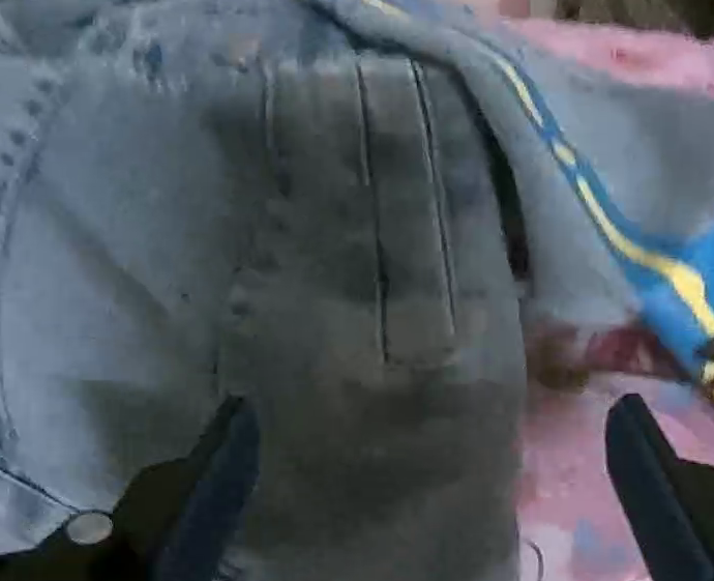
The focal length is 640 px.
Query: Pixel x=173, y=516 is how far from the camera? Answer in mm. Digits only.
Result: 81
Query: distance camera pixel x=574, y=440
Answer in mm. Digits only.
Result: 178
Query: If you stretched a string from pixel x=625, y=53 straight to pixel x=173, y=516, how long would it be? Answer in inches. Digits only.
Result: 15.3
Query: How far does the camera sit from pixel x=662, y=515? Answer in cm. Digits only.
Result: 8.2
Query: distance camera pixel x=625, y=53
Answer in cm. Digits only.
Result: 36.2
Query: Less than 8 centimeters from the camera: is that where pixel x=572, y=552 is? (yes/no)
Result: no
